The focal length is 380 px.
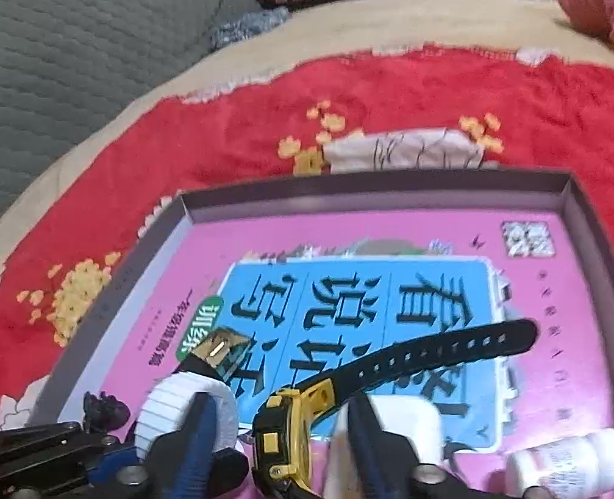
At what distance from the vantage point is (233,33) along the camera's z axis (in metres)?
1.198

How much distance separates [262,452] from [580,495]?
0.115 meters

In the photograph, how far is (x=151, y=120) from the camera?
60.1cm

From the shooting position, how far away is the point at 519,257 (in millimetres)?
197

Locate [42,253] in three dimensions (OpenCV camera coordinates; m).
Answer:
(-0.295, -0.006, 0.349)

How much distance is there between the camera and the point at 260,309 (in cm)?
21.8

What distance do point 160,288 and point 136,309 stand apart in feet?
0.079

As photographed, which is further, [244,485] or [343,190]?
[343,190]

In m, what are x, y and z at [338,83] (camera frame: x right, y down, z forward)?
(0.044, -0.222, 0.468)

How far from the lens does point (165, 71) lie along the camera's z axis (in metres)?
1.017

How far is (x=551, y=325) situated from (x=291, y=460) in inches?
5.62

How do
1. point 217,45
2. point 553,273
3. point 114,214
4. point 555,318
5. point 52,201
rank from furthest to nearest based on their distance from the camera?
point 217,45
point 52,201
point 114,214
point 553,273
point 555,318

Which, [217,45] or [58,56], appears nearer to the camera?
[58,56]

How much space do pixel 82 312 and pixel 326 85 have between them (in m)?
0.401

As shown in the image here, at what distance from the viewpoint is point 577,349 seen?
0.143m

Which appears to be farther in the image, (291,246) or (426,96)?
(426,96)

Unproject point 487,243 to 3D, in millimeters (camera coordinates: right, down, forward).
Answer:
(110, -7, 212)

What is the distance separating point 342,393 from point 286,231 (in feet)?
0.470

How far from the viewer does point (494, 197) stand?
22.9cm

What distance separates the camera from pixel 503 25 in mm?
703

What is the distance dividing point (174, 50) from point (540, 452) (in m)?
1.298

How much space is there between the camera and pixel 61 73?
698 millimetres

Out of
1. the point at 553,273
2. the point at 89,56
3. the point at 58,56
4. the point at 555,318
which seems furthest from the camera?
the point at 89,56
